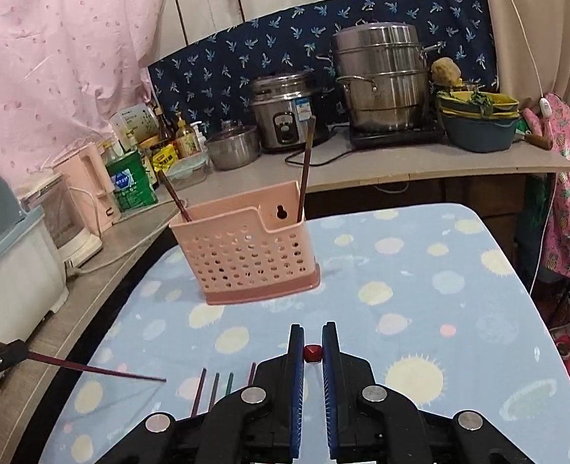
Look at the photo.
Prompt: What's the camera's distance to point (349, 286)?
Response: 0.427 m.

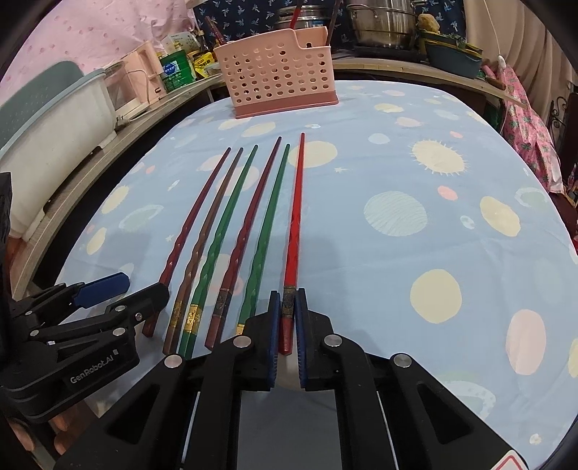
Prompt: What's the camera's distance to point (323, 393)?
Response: 0.094 m.

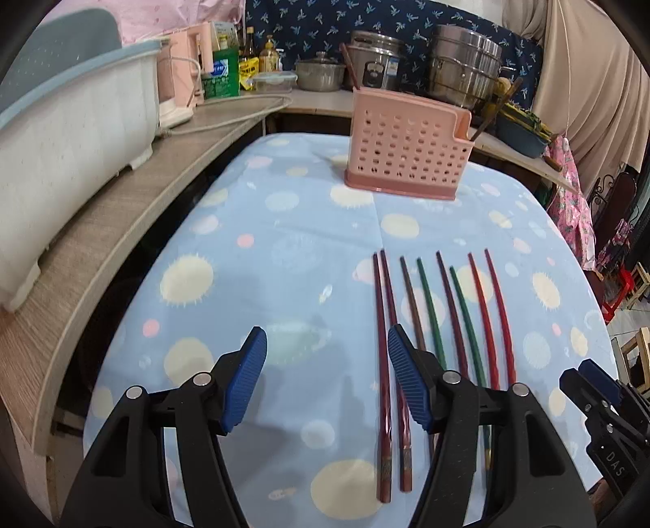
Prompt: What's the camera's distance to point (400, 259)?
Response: 0.267 m.

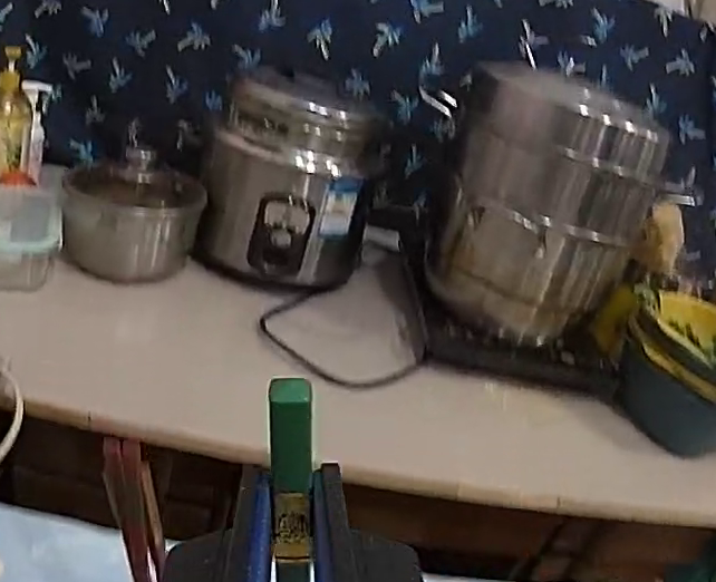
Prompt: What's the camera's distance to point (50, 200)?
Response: 0.822 m.

